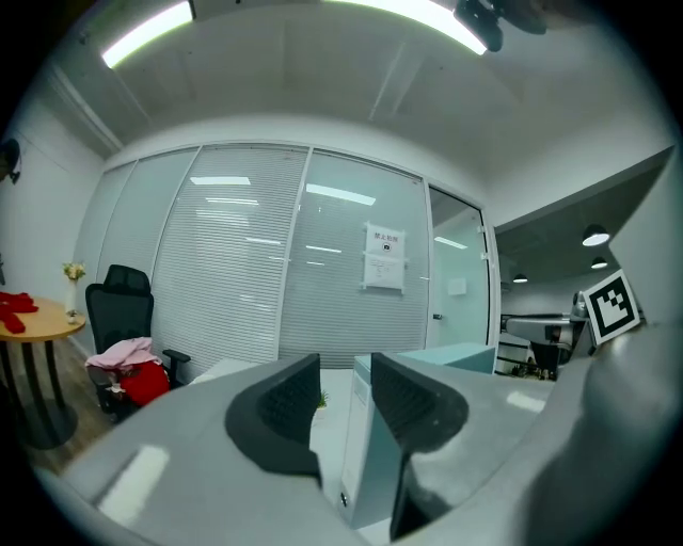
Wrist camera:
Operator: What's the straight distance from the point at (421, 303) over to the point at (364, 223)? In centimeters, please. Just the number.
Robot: 73.7
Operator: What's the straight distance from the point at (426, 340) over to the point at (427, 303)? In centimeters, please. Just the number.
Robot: 28.7
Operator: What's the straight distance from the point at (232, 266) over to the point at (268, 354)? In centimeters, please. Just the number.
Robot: 61.1
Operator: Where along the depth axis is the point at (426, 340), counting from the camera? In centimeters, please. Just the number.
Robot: 109.9
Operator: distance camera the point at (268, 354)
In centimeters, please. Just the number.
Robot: 89.7
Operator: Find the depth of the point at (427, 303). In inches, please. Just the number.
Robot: 45.6
